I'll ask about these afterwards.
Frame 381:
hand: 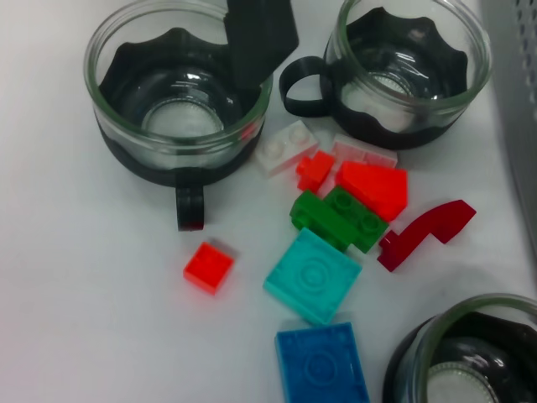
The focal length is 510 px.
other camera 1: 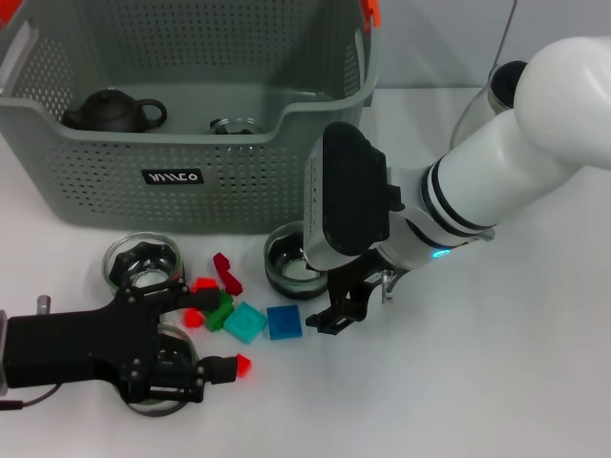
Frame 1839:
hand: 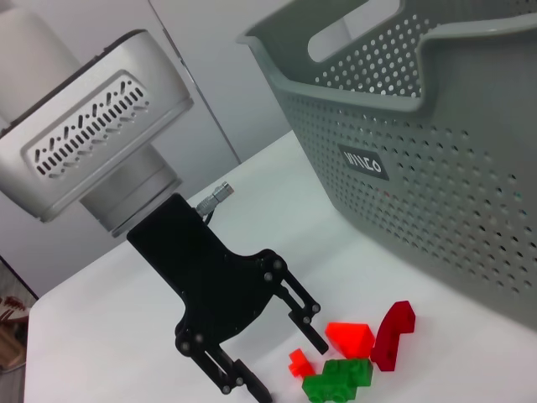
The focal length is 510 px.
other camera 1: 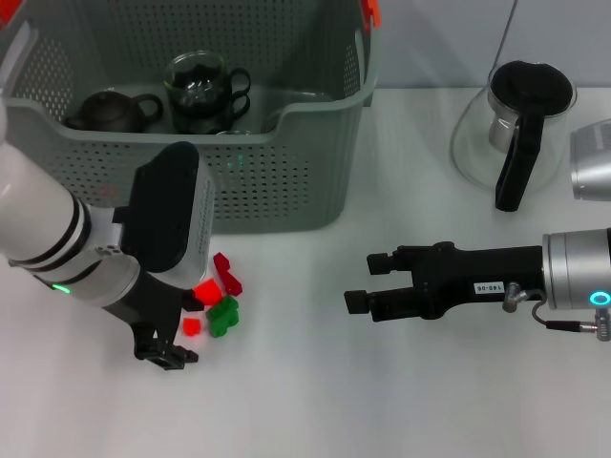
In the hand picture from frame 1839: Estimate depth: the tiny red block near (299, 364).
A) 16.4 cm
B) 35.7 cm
B) 35.7 cm
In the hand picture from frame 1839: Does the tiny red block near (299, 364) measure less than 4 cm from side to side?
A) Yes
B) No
A) Yes
